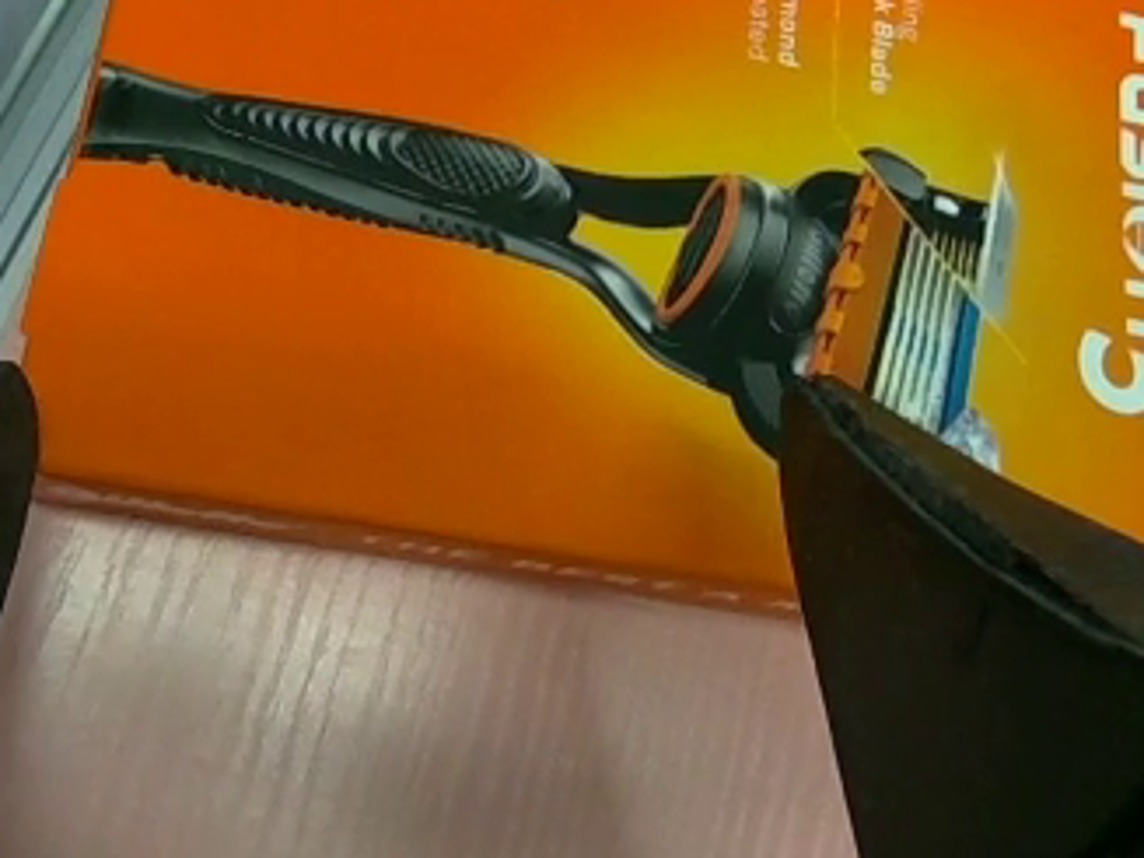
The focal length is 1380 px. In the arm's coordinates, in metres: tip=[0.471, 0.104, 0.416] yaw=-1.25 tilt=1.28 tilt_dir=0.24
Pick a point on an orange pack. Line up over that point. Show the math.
Orange pack: at (509, 152)
Going straight down, the gripper lands at: (392, 419)
Error right in the picture ≈ 0.013 m
Error up in the picture ≈ 0.034 m
Picture right, in the arm's axes = (cos(yaw), sin(yaw)) = (cos(-1.25), sin(-1.25)) = (0.315, -0.949)
Picture up, in the arm's axes = (-sin(yaw), cos(yaw)) = (0.949, 0.315)
Move = error right × picture right + error up × picture up = 0.013 × (0.315, -0.949) + 0.034 × (0.949, 0.315) = (0.036, -0.002) m
Goal = tip + move = (0.471, 0.104) + (0.036, -0.002) = (0.507, 0.102) m
Distance to move = √(0.036² + (-0.002)²) = 0.036 m
Lined up already (within 0.02 m)? 0.036 ≥ 0.02, so no
